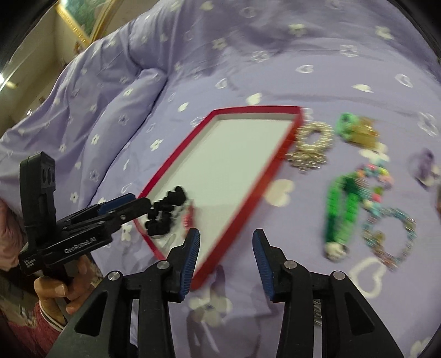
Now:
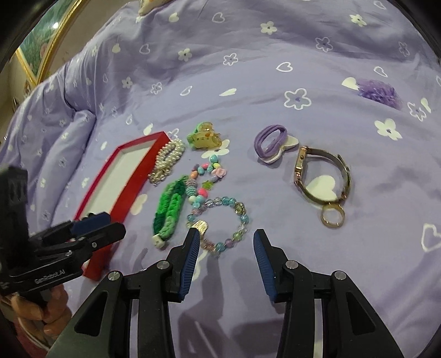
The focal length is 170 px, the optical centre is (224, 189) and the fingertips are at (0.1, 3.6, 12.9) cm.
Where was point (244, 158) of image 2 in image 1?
[404, 171]
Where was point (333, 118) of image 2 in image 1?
out of view
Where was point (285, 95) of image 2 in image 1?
[419, 116]
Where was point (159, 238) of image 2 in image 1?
[341, 248]
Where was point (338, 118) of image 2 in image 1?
out of view
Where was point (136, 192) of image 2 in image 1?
[269, 174]
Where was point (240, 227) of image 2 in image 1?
[408, 243]
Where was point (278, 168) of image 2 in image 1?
[430, 192]
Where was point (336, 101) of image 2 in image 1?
out of view
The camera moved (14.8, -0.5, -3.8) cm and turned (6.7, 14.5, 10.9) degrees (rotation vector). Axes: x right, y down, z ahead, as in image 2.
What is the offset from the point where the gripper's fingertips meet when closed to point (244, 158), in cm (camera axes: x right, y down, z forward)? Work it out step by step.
Match in image 1: (404, 171)
Lens distortion: too large to triangulate
Estimated depth: about 20.2 cm
Right of the camera = (x - centre x) * depth / focal length = (244 - 224) * 20.2 / 170 = 2.4 cm
Down from the camera = (y - centre y) * depth / focal length = (158 - 189) * 20.2 / 170 = -3.7 cm
Offset = (right, down, depth) - fingertips = (2.4, -3.7, 20.2) - (0.1, 3.6, 12.9) = (2.3, -7.3, 7.3) cm
Is that point where the fingertips would close? no
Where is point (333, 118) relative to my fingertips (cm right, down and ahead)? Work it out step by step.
Match in image 1: out of view, so can't triangulate
Estimated depth: about 17.6 cm
Right of the camera: about 14.5 cm
Down from the camera: about -9.4 cm
Offset = (right, down, depth) - fingertips = (14.5, -9.4, 17.6) - (0.1, 3.6, 12.9) = (14.4, -13.0, 4.7) cm
Is that point where the fingertips would close? no
